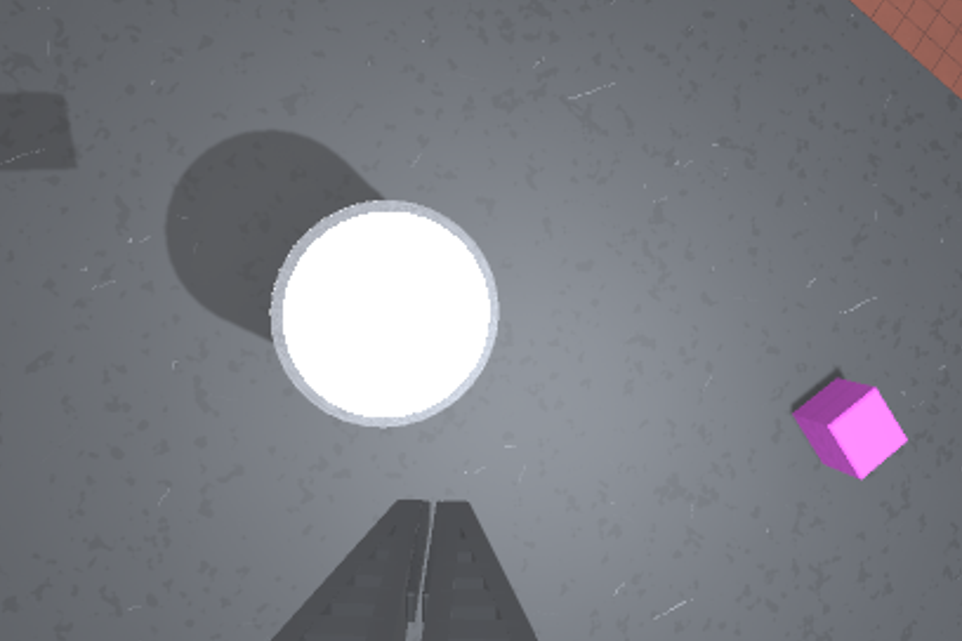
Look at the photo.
1. Vertically, in the gripper's view, how far is point <659, 24> from the jaws' center line? (in inches) Format: JSON Positive means down.
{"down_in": -2.7}
2. how much left or right till im lined up with the can at pixel <385, 314>
(in inches) Format: JSON Positive means right.
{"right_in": -1.1}
3. From the tips of the fingers, how far is it to the cube at pixel <850, 427>? (in inches) Format: JSON
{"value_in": 12.4}
4. How far must the arm move sideways so the gripper is aligned with point <659, 24>? (in inches) Format: JSON Count right as positive.
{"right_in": 3.4}
5. how far forward must the claw go to be level with the can at pixel <385, 314>
(in inches) Format: JSON
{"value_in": 5.2}
